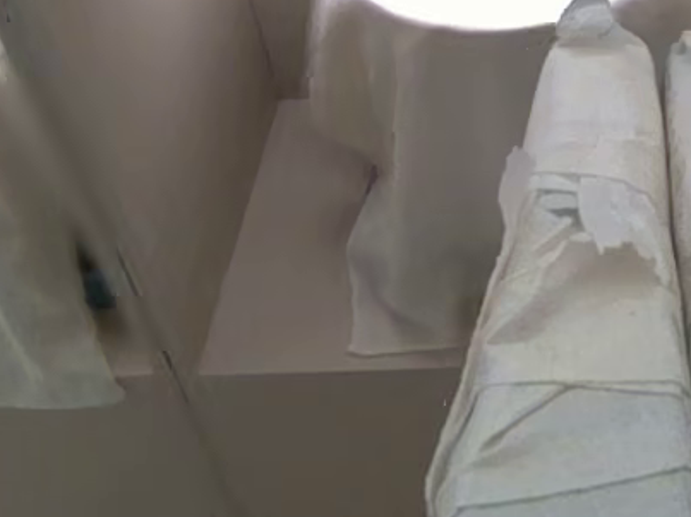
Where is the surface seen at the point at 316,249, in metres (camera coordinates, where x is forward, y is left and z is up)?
(0.997, 0.022, 0.010)

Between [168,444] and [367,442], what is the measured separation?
16.9cm

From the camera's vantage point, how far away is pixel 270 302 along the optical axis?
96.9 centimetres

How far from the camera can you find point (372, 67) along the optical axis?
2.824 ft

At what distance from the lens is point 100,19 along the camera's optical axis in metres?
0.769

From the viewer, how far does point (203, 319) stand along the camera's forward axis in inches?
37.24

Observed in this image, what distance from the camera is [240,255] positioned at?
39.70 inches

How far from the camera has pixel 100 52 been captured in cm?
77.0

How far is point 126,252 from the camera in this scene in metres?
0.831

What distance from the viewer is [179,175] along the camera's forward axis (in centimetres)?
90.2

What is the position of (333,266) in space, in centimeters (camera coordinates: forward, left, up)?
(98.1, 0.7, -0.5)

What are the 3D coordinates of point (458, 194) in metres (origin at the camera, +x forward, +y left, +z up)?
(0.855, -0.087, 0.050)

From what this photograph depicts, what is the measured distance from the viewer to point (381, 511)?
1.047m
